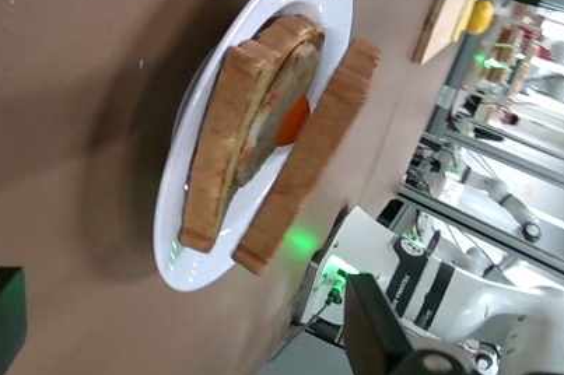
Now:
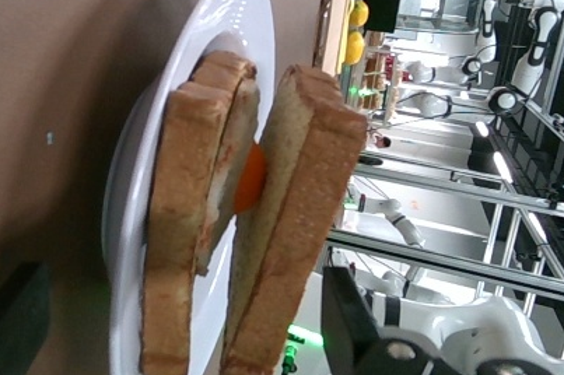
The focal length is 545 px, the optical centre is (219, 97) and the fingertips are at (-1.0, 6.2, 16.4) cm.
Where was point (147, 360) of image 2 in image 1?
[184, 232]
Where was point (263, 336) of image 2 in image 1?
[264, 235]
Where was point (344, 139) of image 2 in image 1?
[344, 105]
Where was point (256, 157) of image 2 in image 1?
[302, 106]
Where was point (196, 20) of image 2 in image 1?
out of view
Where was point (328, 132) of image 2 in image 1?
[334, 97]
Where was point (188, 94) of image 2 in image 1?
[241, 51]
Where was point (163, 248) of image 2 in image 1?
[206, 156]
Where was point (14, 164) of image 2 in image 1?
[114, 77]
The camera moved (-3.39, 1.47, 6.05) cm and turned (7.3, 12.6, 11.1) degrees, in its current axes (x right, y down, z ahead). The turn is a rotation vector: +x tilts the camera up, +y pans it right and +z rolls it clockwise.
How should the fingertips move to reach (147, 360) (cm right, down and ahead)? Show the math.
Match in image 1: (184, 232)
Lens distortion: small
Without the rotation = (184, 232) rotated by (-7.3, -12.6, -11.1) degrees = (93, 331)
Disparity in x = 93 − 147 = -54 px
Pixels from centre = 93 − 219 = -126 px
Depth = (focal length × move right − pixels from centre × move ahead) ÷ disparity = (545 × (-3.39) − (-126) × 6.05) ÷ (-54) = (-1847.55 − (-762.3)) ÷ (-54) = -1085.25 ÷ (-54) = 20.1 cm
Right of the camera = (x − centre x) × depth ÷ focal length = (147 − 219) × 20.1 ÷ 545 = -2.7 cm
Down from the camera = (y − centre y) × depth ÷ focal length = (360 − 97) × 20.1 ÷ 545 = 9.7 cm
From the fingertips = (right, down, depth) − fingertips = (-2.7, 9.7, 20.1) − (-1.0, 6.2, 16.4) = (-1.7, 3.5, 3.7) cm
Would the fingertips close on that exact spot? no
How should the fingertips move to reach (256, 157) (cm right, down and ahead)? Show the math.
Match in image 1: (302, 106)
Lens distortion: small
Without the rotation = (302, 106) rotated by (-7.3, -12.6, -11.1) degrees = (189, 171)
Disparity in x = 189 − 256 = -67 px
Pixels from centre = 189 − 219 = -30 px
Depth = (focal length × move right − pixels from centre × move ahead) ÷ disparity = (545 × (-3.39) − (-30) × 6.05) ÷ (-67) = (-1847.55 − (-181.5)) ÷ (-67) = -1666.05 ÷ (-67) = 24.9 cm
Right of the camera = (x − centre x) × depth ÷ focal length = (256 − 219) × 24.9 ÷ 545 = 1.7 cm
Down from the camera = (y − centre y) × depth ÷ focal length = (157 − 97) × 24.9 ÷ 545 = 2.7 cm
From the fingertips = (right, down, depth) − fingertips = (1.7, 2.7, 24.9) − (-1.0, 6.2, 16.4) = (2.7, -3.5, 8.5) cm
Would the fingertips close on that exact spot? no
